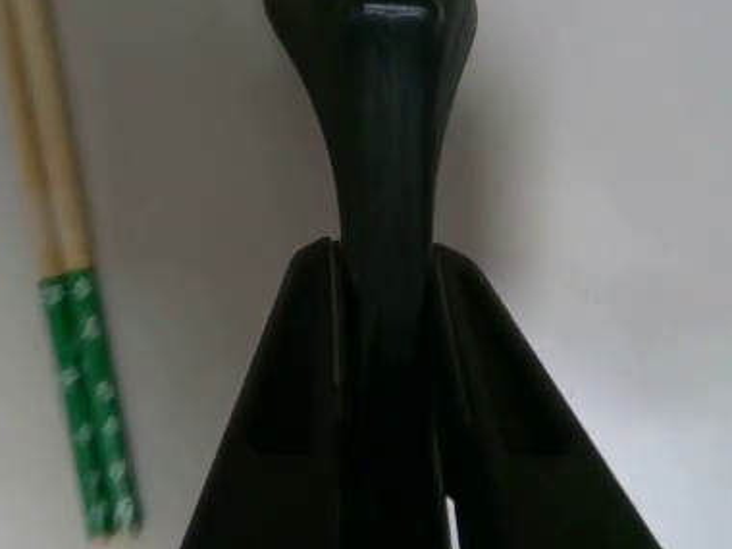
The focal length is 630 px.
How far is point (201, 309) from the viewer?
0.601 feet

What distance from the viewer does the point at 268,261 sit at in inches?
7.13

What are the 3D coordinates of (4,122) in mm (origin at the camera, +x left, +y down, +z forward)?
(100, -42, 170)

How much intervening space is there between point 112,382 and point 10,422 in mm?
37

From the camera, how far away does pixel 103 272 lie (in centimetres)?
17.8

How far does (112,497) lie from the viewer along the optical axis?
181 millimetres

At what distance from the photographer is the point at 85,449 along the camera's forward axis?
0.177 m

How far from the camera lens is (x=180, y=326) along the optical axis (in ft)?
0.602

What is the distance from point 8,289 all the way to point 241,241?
6.9 cm

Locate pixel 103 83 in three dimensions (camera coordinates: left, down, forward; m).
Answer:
(0.072, -0.052, 0.169)

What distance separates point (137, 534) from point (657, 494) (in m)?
0.160

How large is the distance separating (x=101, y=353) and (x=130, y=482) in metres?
0.040

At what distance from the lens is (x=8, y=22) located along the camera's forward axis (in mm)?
163

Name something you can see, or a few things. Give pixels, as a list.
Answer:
- spoon (368, 147)

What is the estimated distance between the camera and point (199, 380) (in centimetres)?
18.7
